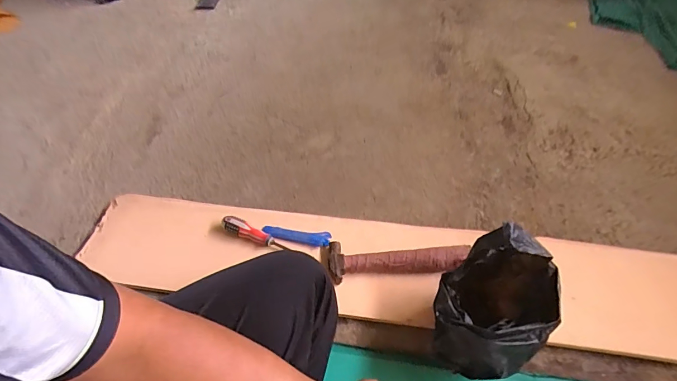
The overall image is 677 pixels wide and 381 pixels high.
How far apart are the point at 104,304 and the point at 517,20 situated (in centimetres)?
129.8

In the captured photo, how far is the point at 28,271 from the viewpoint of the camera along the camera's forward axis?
26.3 cm

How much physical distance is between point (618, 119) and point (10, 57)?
1.556 metres

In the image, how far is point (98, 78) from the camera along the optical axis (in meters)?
1.001

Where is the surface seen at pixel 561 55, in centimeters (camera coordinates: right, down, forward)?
(62.2, -37.7, 103.8)

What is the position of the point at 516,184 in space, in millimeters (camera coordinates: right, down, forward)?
(371, -13, 775)

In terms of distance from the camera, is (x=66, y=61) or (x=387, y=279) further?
(x=66, y=61)

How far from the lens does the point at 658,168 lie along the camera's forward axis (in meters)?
0.812

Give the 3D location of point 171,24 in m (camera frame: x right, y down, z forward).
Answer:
(-0.503, -0.501, 1.119)

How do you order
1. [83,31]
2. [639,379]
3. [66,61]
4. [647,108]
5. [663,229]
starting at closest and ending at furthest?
[639,379] → [663,229] → [647,108] → [66,61] → [83,31]

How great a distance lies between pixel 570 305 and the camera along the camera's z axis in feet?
2.007

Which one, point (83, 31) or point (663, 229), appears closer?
point (663, 229)

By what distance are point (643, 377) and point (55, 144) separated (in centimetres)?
122.0

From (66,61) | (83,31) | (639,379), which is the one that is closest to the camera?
(639,379)

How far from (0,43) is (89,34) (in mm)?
222

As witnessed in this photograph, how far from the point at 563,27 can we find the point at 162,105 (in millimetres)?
1172

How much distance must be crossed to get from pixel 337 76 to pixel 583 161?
605mm

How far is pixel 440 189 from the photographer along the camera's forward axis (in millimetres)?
802

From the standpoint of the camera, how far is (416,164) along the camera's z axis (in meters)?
0.776

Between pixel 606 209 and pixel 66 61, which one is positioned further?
pixel 66 61

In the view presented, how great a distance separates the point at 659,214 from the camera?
2.428 feet

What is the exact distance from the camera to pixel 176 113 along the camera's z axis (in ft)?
2.970

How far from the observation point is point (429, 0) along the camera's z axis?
47.72 inches
